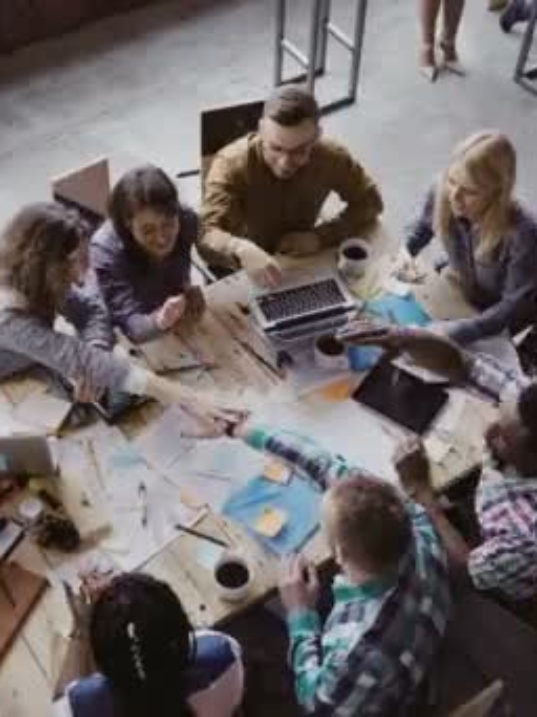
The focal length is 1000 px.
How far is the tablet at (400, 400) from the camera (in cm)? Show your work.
Edge pixels: (366, 372), (439, 414)
Real span ≈ 22.9 cm
Span in pixels = √((439 - 366)² + (414 - 372)²) = 84 px
Distance from the camera = focal length × real span / span in pixels = 1000 × 22.9 / 84 = 272.6 cm
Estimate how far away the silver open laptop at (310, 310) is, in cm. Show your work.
Edge pixels: (255, 325), (349, 292)
Real span ≈ 28.2 cm
Span in pixels = √((349 - 255)² + (325 - 292)²) = 100 px
Distance from the camera = focal length × real span / span in pixels = 1000 × 28.2 / 100 = 282.0 cm
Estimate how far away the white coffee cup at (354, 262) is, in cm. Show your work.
Edge pixels: (353, 238), (353, 280)
Real span ≈ 12.8 cm
Span in pixels = 280 - 238 = 42 px
Distance from the camera = focal length × real span / span in pixels = 1000 × 12.8 / 42 = 304.8 cm
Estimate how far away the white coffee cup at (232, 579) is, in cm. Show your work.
Edge pixels: (232, 550), (232, 602)
Real span ≈ 12.0 cm
Span in pixels = 602 - 550 = 52 px
Distance from the camera = focal length × real span / span in pixels = 1000 × 12.0 / 52 = 230.8 cm
